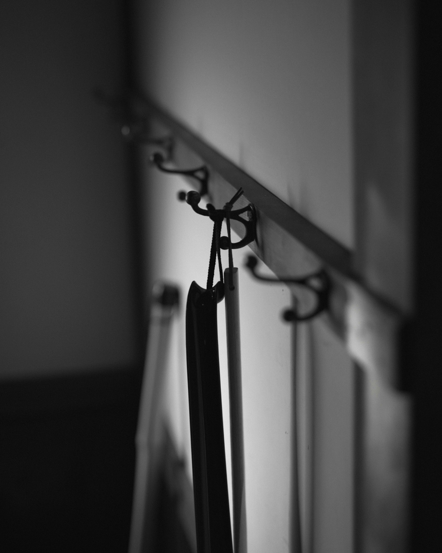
| the wooden coat rack board @ (296, 250) observed depth | 93.9 centimeters |
